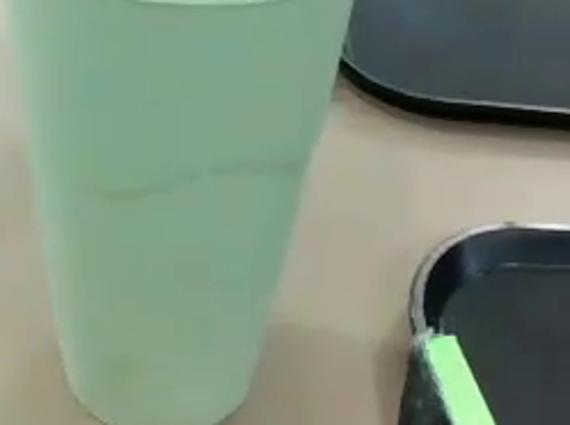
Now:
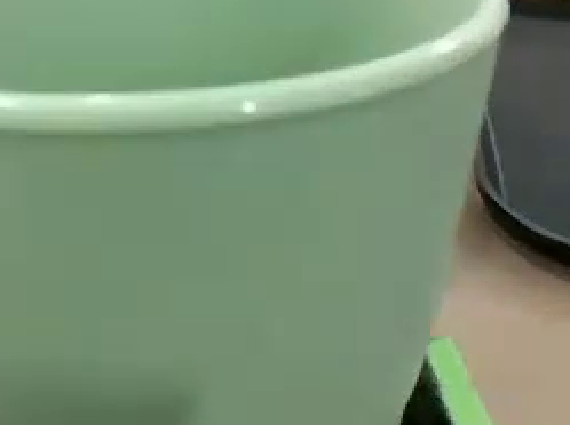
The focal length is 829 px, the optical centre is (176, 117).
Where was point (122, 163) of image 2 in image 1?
[221, 16]
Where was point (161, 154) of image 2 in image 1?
[236, 13]
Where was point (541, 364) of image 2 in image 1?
[383, 175]
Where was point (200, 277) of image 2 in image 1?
[243, 63]
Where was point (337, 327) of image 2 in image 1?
[291, 89]
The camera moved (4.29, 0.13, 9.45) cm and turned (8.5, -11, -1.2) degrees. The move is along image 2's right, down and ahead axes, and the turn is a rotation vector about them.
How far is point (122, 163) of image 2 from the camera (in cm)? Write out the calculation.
In image 1: (221, 16)
Lens distortion: small
With the camera's turn undone = (221, 16) rotated by (-8.5, 11, 1.2) degrees = (385, 141)
Disparity in x = 385 − 122 = 263 px
Pixels from centre = 385 − 176 = 209 px
Depth = (focal length × move right − pixels from centre × move ahead) ÷ disparity = (829 × 4.29 − 209 × 9.45) ÷ 263 = (3556.41 − 1975.05) ÷ 263 = 1581.36 ÷ 263 = 6.0 cm
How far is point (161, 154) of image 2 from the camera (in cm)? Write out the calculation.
In image 1: (236, 13)
Lens distortion: small
With the camera's turn undone = (236, 13) rotated by (-8.5, 11, 1.2) degrees = (400, 139)
Disparity in x = 400 − 161 = 239 px
Pixels from centre = 400 − 176 = 224 px
Depth = (focal length × move right − pixels from centre × move ahead) ÷ disparity = (829 × 4.29 − 224 × 9.45) ÷ 239 = (3556.41 − 2116.8) ÷ 239 = 1439.61 ÷ 239 = 6.0 cm
